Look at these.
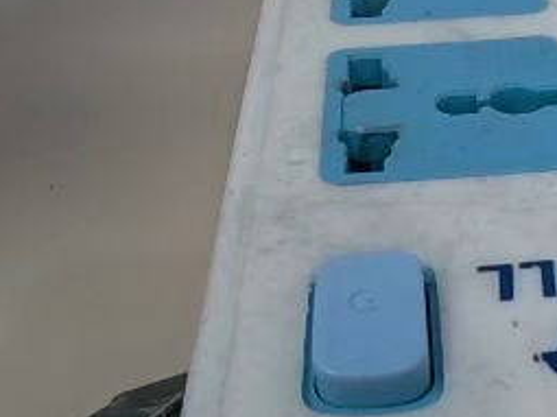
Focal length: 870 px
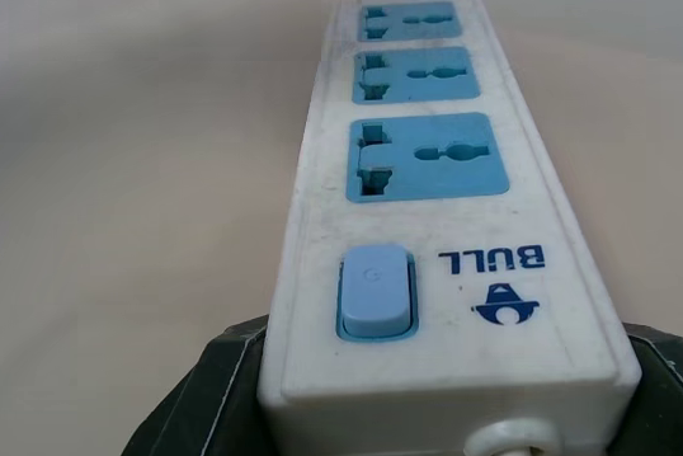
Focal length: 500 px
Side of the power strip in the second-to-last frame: right.
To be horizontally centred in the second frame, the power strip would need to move left.
